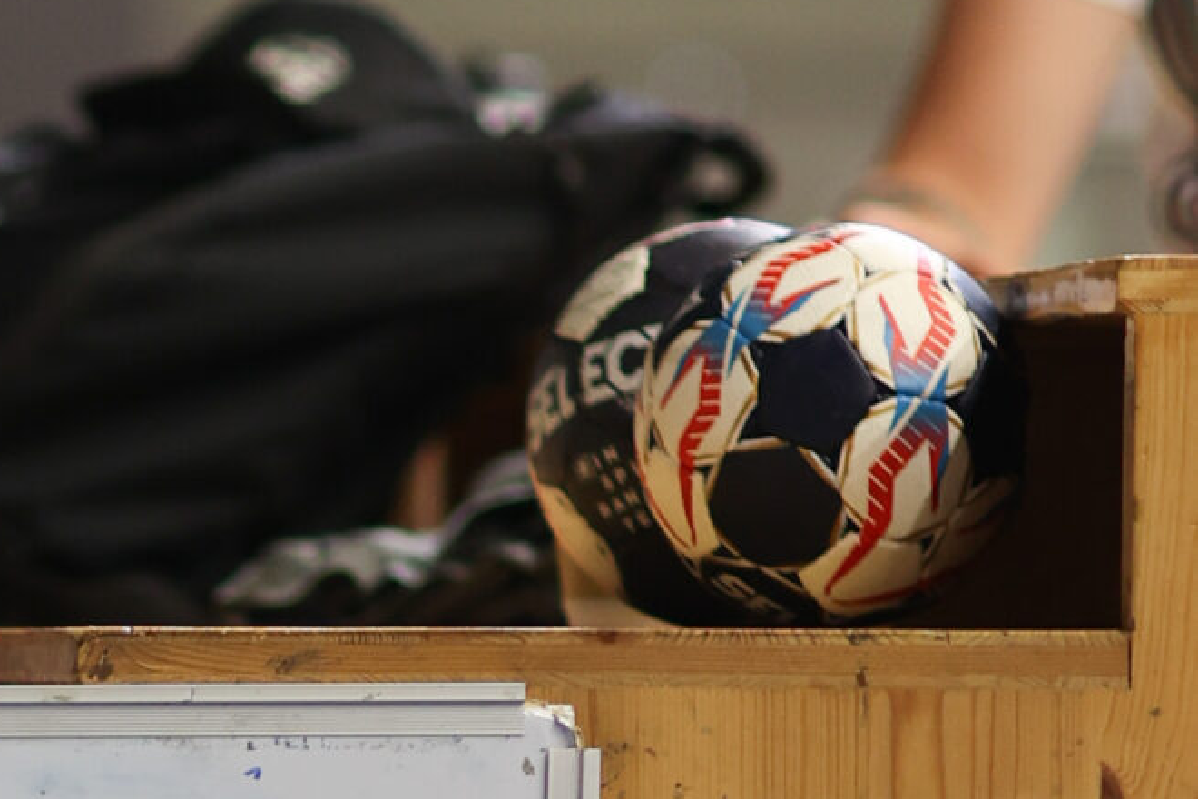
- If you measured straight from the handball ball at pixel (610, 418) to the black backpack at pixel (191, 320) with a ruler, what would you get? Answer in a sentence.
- The straight-line distance between the handball ball at pixel (610, 418) and the black backpack at pixel (191, 320) is 0.53 m.
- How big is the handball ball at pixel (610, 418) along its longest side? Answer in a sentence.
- The actual length of the handball ball at pixel (610, 418) is close to 0.15 m.
